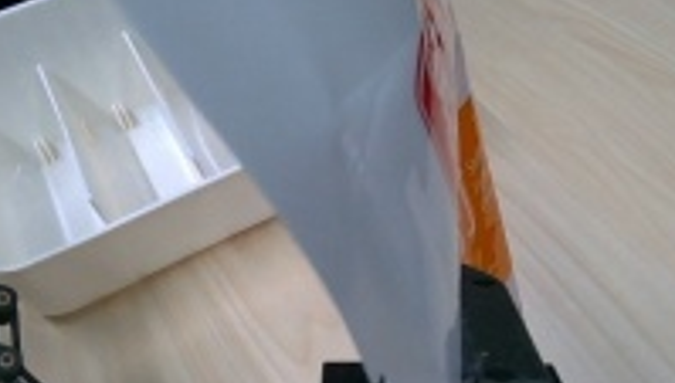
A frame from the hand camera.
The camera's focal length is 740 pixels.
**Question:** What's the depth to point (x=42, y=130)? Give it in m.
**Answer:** ~0.441 m

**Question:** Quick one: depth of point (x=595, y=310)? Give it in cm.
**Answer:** ~32.3 cm

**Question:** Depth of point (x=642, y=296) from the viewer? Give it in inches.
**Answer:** ~12.7 in

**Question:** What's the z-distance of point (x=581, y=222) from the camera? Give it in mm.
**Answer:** ~359 mm

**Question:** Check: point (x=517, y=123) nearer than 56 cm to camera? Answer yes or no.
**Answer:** yes

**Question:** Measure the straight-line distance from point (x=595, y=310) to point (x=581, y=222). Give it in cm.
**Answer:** ~5.3 cm

